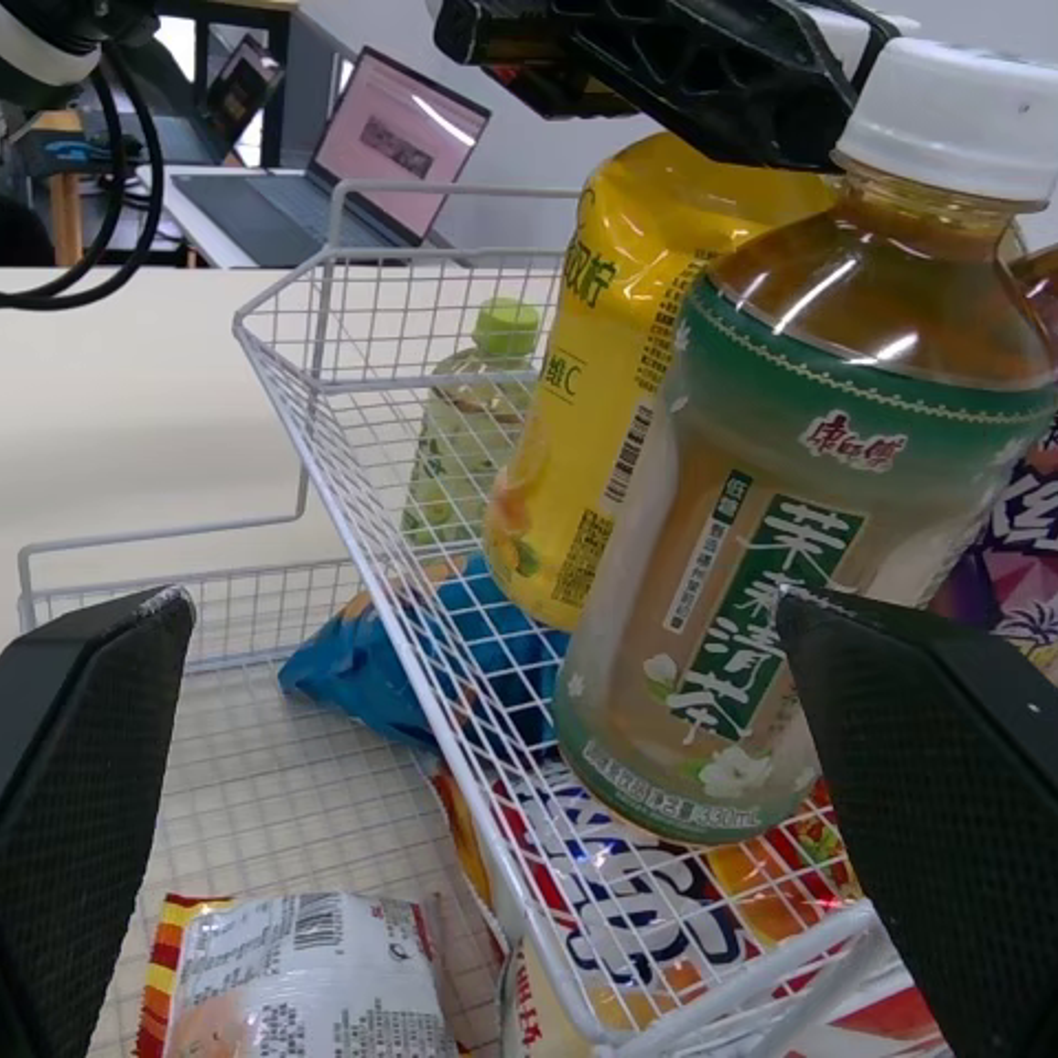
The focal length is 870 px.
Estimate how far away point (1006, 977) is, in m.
0.065
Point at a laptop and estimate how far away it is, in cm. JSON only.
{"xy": [397, 126], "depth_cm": 116.9}
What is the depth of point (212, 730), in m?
0.367
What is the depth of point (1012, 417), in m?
0.125
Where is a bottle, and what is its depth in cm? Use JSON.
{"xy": [856, 395], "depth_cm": 12.3}
